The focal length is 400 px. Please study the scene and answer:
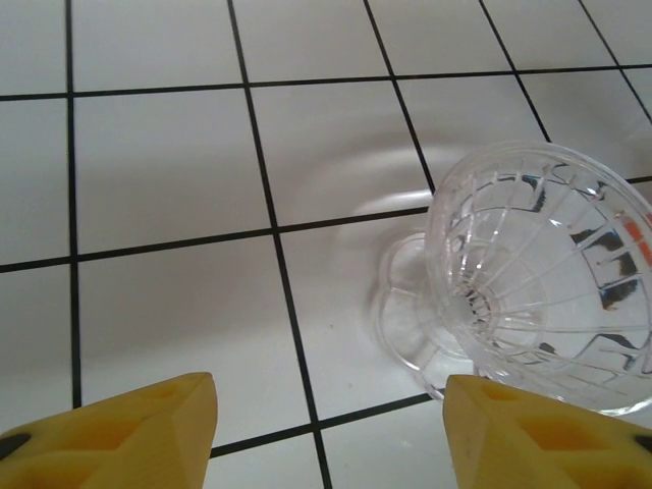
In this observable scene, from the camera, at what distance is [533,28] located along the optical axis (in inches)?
12.67

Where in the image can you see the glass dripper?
(540, 295)

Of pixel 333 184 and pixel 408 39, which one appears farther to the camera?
pixel 408 39

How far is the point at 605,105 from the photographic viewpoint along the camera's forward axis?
303 mm

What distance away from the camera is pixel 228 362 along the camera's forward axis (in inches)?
7.47

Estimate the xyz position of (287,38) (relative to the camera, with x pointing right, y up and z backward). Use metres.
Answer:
(-0.025, 0.141, -0.271)

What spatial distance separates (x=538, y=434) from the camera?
70mm

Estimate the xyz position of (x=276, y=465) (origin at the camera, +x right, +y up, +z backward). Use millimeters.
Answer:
(-21, -97, -177)

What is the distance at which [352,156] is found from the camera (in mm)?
245

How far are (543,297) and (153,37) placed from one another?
28.6 centimetres

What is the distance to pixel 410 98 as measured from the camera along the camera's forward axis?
271 mm

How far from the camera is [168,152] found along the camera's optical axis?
0.737 ft

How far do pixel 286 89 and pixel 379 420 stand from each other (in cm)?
20.0

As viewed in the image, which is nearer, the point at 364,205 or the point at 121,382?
the point at 121,382

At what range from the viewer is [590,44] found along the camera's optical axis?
32.7 cm

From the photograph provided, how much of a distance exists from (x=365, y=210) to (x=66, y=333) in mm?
162

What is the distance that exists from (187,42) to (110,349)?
0.631 feet

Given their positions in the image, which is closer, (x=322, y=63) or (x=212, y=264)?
(x=212, y=264)
